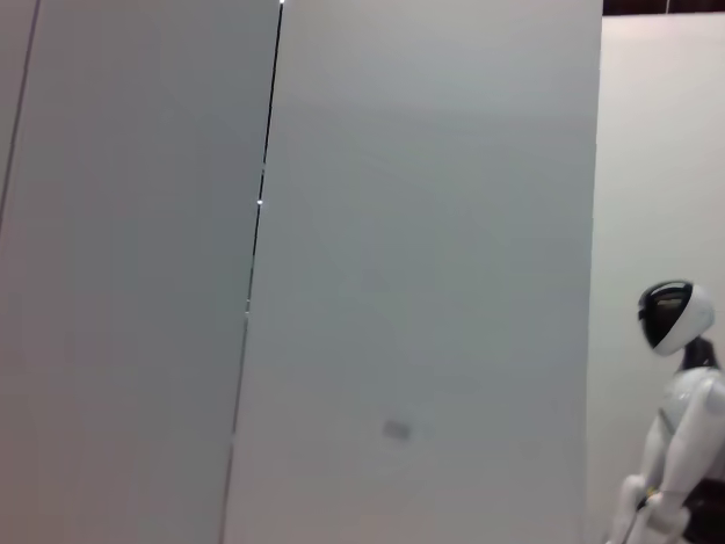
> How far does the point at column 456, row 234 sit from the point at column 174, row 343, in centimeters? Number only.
34.7
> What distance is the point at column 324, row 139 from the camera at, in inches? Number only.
35.3
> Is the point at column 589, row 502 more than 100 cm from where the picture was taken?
yes
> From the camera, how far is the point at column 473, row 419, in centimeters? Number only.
80.0
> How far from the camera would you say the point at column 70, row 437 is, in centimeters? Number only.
56.5
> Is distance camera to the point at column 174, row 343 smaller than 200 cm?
yes
